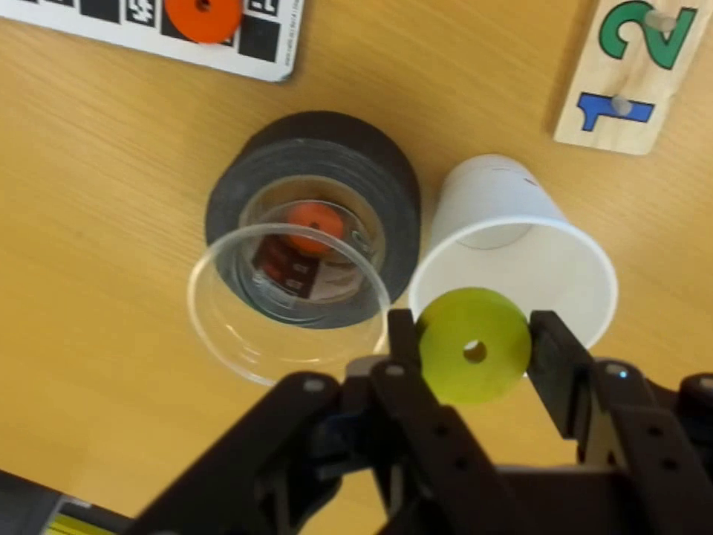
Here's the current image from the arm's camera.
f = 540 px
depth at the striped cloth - not in frame
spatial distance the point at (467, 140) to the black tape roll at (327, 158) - 0.088 m
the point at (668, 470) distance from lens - 0.084 m
